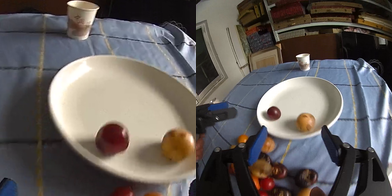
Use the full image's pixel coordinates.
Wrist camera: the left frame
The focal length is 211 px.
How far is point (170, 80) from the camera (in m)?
0.38
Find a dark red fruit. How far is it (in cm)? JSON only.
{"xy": [112, 139], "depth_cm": 23.7}
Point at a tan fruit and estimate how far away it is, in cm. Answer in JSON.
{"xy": [177, 144], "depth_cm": 25.7}
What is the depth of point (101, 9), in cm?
118.9
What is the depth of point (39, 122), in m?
0.28
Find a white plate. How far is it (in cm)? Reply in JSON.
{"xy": [71, 87], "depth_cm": 31.6}
